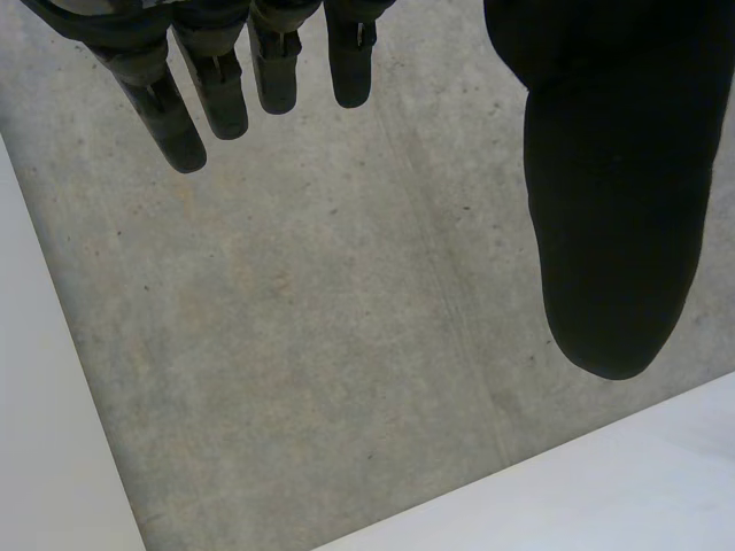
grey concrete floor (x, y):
(345, 344)
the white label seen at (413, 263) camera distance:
no white label in this image
